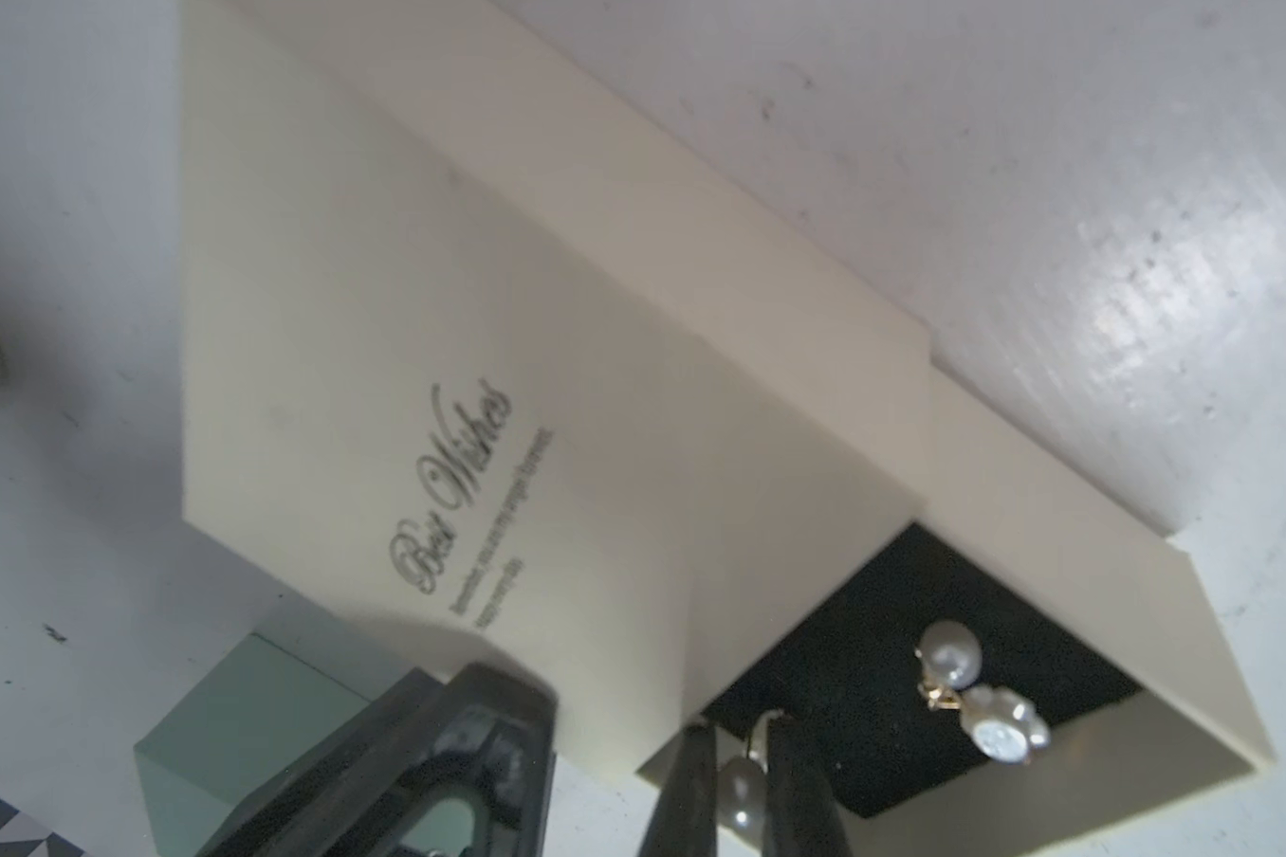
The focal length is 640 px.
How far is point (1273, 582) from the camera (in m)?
0.095
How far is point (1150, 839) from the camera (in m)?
0.131
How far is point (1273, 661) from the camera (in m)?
0.101
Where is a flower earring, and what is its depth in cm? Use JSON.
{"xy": [1001, 720], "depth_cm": 9.2}
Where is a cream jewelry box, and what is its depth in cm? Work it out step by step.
Location: (565, 424)
Edges: (181, 145), (1104, 825)
Size in the image = √((1104 - 181)² + (825 - 145)²) = 1146 px
Physical size ≈ 13.5 cm
Distance from the camera = focal length · physical size / size in the image = 640 · 13.5 / 1146 = 7.5 cm
